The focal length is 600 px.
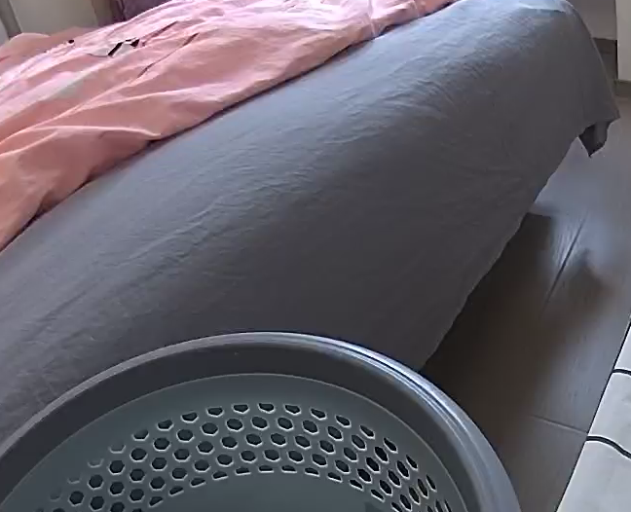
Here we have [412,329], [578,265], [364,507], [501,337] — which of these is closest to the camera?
[364,507]

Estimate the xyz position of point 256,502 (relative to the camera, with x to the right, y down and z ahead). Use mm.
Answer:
(-36, 145, 333)

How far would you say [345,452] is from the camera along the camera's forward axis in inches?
11.46

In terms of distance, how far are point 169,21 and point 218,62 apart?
412mm

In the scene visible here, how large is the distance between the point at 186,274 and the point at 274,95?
247mm

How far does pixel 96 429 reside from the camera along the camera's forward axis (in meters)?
0.293

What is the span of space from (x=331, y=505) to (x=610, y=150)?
4.767 ft

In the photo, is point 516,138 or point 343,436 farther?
point 516,138

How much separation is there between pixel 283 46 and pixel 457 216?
261 millimetres

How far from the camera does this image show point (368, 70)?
23.91 inches

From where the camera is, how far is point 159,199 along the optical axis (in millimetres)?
428

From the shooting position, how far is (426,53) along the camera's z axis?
25.90 inches

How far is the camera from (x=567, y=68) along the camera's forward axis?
89.9 centimetres

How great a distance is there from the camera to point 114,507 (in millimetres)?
306

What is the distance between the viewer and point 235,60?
595mm

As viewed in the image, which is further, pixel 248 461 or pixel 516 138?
pixel 516 138

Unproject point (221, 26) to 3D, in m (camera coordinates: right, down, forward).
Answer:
(-0.105, -0.267, 0.644)

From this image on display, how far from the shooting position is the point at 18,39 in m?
1.834

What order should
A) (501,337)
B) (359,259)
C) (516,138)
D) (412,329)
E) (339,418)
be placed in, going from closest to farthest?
(339,418), (359,259), (412,329), (516,138), (501,337)

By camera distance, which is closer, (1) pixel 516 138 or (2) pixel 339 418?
(2) pixel 339 418

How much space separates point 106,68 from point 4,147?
17.3 cm

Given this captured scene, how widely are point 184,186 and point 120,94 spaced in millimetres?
176

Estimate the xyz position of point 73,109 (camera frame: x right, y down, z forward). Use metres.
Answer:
(-0.226, -0.151, 0.530)
